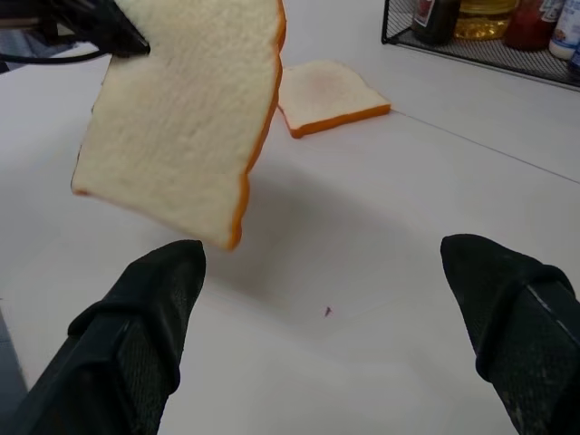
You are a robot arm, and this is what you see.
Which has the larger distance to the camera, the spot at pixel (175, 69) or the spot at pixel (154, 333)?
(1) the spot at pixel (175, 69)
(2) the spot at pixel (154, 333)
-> (1) the spot at pixel (175, 69)
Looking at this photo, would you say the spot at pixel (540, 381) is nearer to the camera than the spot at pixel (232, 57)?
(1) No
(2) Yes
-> (2) Yes
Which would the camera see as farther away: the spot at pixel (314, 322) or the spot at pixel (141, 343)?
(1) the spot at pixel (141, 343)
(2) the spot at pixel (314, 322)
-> (2) the spot at pixel (314, 322)
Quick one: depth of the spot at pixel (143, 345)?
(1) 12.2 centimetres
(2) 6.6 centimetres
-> (2) 6.6 centimetres
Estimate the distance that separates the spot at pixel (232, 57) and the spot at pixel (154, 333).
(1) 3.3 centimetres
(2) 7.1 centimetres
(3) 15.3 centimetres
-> (3) 15.3 centimetres
